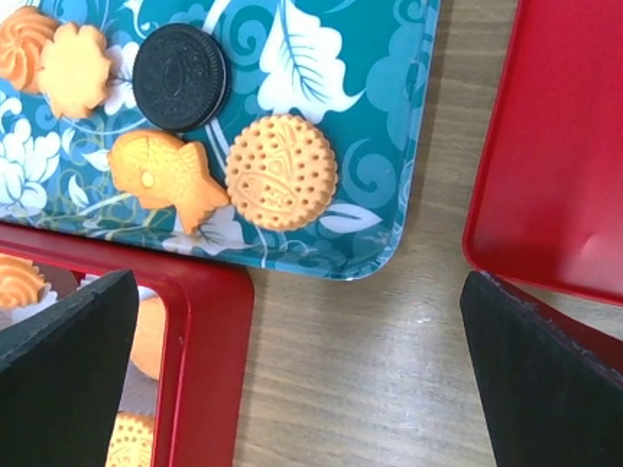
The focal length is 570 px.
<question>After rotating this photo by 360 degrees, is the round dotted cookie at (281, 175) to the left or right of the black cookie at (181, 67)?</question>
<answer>right</answer>
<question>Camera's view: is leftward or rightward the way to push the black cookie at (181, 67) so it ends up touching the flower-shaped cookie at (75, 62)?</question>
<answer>leftward</answer>
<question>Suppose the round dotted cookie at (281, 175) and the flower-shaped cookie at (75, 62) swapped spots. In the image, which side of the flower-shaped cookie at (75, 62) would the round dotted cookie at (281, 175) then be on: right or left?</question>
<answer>left</answer>
